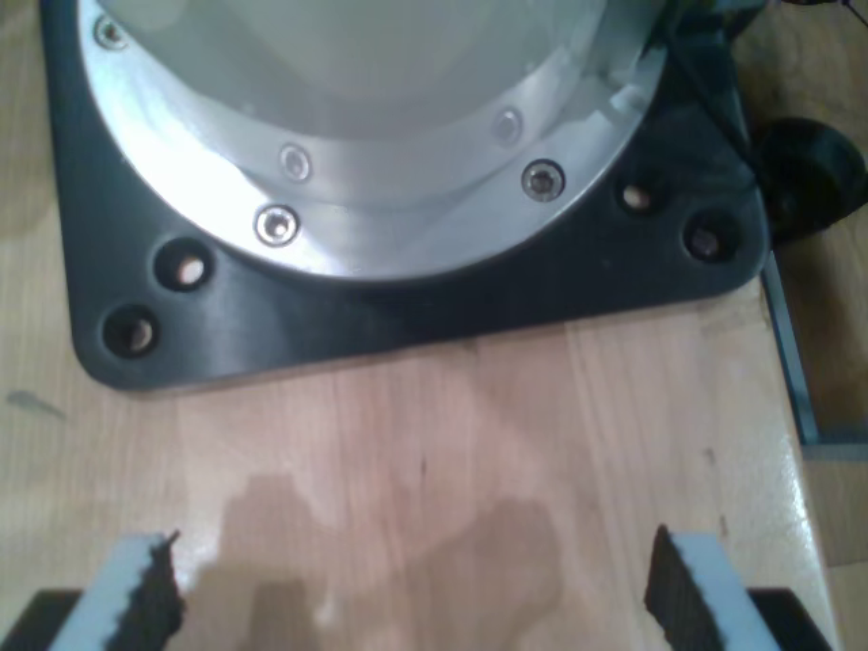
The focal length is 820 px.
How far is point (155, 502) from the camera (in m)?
0.172
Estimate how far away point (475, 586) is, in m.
0.169
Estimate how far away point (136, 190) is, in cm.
17.7
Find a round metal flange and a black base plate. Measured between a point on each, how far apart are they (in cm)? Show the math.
Round metal flange: pixel (387, 210), depth ≈ 16.3 cm
Black base plate: pixel (254, 319), depth ≈ 17.3 cm
Difference in the image plane ≈ 3.5 cm
Depth difference = 17.3 - 16.3 = 1.0 cm
Distance = √(difference in the image plane² + depth difference²) = √(3.5² + 1.0²) = 3.6 cm
